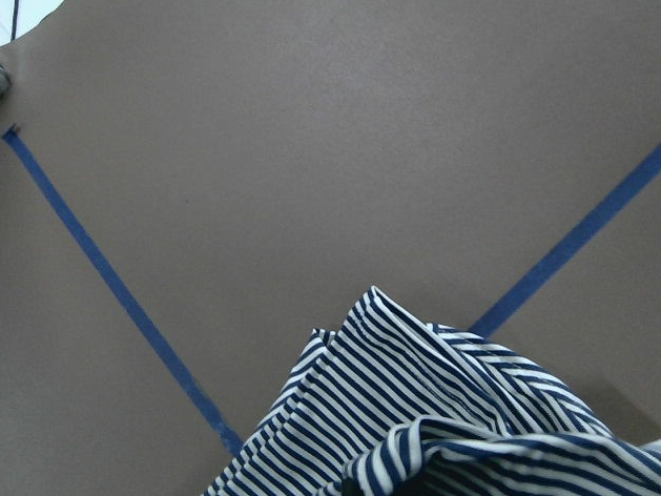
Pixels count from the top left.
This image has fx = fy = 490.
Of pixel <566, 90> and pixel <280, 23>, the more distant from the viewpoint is pixel <280, 23>.
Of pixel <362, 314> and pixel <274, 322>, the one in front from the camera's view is pixel <362, 314>.
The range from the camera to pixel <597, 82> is twenty-seven centimetres.
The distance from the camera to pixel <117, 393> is thirty-one centimetres.
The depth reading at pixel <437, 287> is twenty-seven centimetres.
